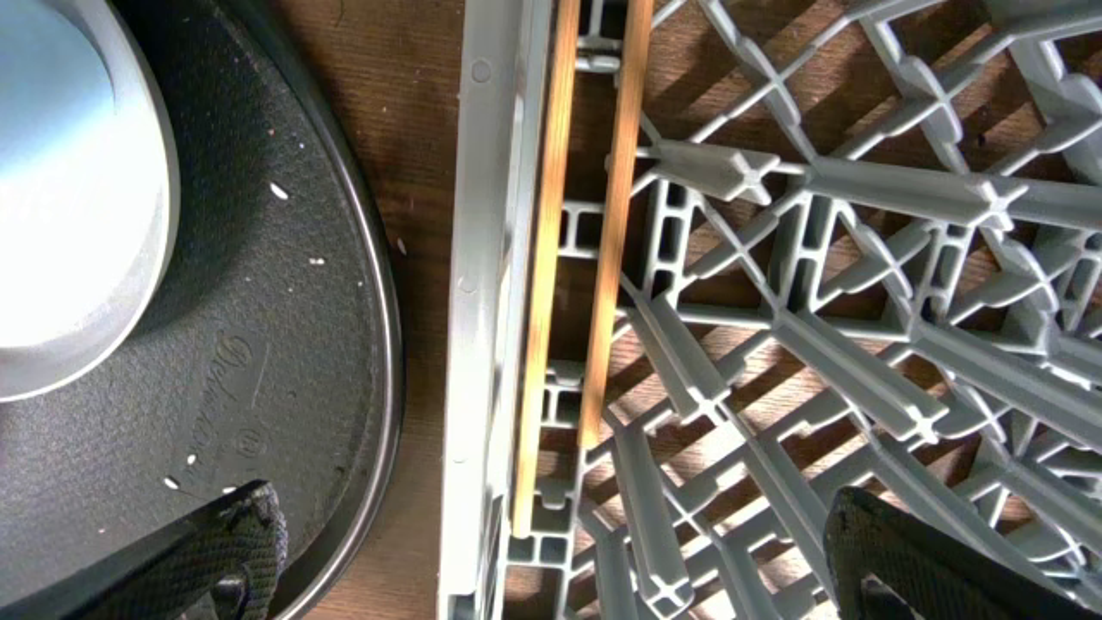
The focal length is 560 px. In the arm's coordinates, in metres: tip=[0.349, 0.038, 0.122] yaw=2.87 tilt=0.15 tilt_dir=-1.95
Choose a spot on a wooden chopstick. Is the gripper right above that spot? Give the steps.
Wooden chopstick: at (610, 250)
Spot straight below the gripper: (542, 323)
Offset right in the image ≈ 0.023 m
Offset up in the image ≈ 0.027 m
Image right, in the arm's axes = (cos(yaw), sin(yaw)) = (cos(2.87), sin(2.87)) = (-0.963, 0.268)
Image up, in the arm's axes = (-sin(yaw), cos(yaw)) = (-0.268, -0.963)
Move = offset right × image right + offset up × image up = 0.023 × (-0.963, 0.268) + 0.027 × (-0.268, -0.963) = (-0.029, -0.020) m
New position = tip + move = (0.349, 0.038) + (-0.029, -0.020) = (0.320, 0.018) m
Length of the move = √((-0.029)² + (-0.020)²) = 0.035 m
Lined up (within 0.02 m)? 0.035 ≥ 0.02, so no
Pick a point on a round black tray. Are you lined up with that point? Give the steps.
Round black tray: at (247, 390)
Spot straight below the gripper: (542, 323)
Offset right in the image ≈ -0.122 m
Offset up in the image ≈ -0.036 m
Image right, in the arm's axes = (cos(yaw), sin(yaw)) = (cos(2.87), sin(2.87)) = (-0.963, 0.268)
Image up, in the arm's axes = (-sin(yaw), cos(yaw)) = (-0.268, -0.963)
Move = offset right × image right + offset up × image up = -0.122 × (-0.963, 0.268) + (-0.036) × (-0.268, -0.963) = (0.127, 0.002) m
New position = tip + move = (0.349, 0.038) + (0.127, 0.002) = (0.476, 0.040) m
Length of the move = √(0.127² + 0.002²) = 0.127 m
Lined up (within 0.02 m)? 0.127 ≥ 0.02, so no
